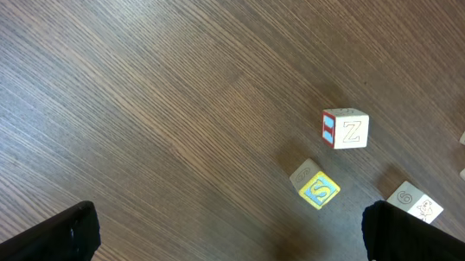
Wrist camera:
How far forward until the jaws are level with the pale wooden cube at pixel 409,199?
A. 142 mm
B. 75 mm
A.
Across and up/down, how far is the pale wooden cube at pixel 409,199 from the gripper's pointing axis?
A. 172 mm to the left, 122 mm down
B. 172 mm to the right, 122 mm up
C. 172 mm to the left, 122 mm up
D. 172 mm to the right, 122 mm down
D.
